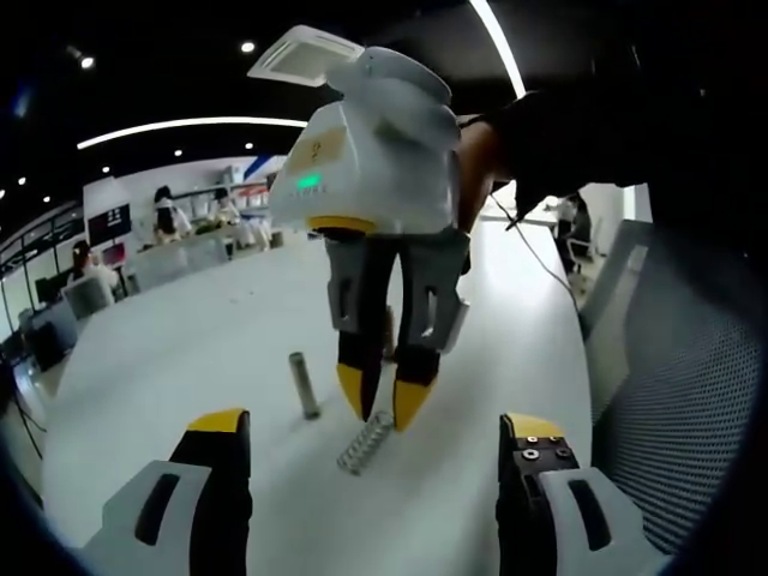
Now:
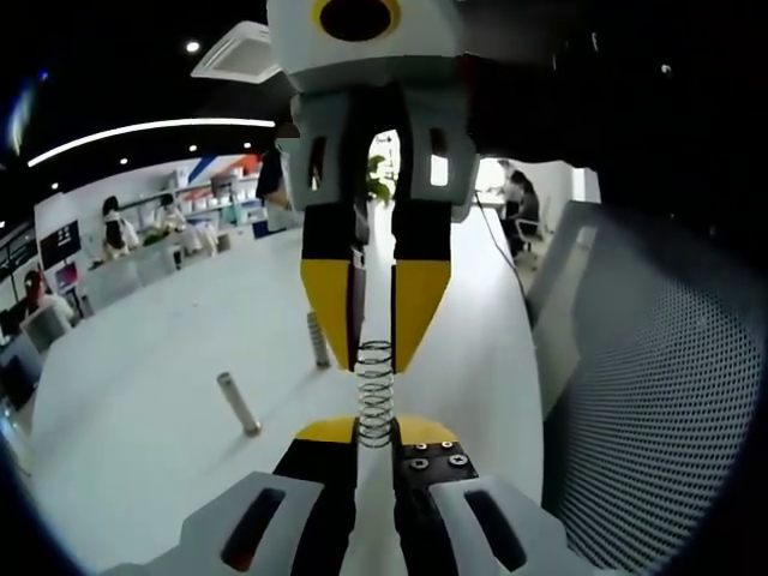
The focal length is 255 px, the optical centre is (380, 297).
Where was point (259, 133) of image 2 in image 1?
hidden
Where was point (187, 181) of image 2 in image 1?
[243, 178]
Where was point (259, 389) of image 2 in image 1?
[320, 376]
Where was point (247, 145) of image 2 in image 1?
hidden
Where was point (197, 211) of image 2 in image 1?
[251, 207]
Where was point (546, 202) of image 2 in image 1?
[598, 222]
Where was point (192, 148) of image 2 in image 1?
[248, 145]
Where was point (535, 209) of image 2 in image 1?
[587, 229]
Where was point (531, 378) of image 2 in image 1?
[581, 389]
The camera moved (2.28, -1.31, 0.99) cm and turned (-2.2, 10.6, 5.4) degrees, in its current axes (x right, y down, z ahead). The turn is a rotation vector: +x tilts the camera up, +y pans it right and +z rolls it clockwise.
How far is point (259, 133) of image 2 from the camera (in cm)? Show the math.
Same point in image 1: hidden, so can't triangulate
Estimated depth ≈ 383.0 cm
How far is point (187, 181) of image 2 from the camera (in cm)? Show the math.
Same point in image 1: (243, 178)
Lens distortion: too large to triangulate
Estimated depth ≈ 321.0 cm
